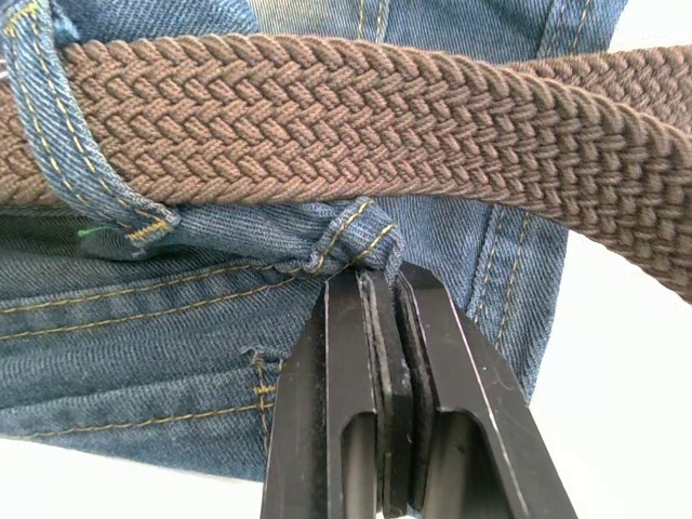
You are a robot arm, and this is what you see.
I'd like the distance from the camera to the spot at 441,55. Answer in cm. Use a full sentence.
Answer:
From where the picture was taken, the spot at 441,55 is about 7.9 cm away.
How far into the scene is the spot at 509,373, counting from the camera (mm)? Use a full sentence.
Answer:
The distance from the camera to the spot at 509,373 is 61 mm.
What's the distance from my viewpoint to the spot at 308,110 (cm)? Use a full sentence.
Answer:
In camera coordinates, the spot at 308,110 has a depth of 7.6 cm.
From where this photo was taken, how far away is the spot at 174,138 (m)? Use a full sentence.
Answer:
The distance from the camera to the spot at 174,138 is 0.074 m.
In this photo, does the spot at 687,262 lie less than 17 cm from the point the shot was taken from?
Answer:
Yes
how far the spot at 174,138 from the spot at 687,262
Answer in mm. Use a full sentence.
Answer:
The distance separating the spot at 174,138 and the spot at 687,262 is roughly 96 mm.
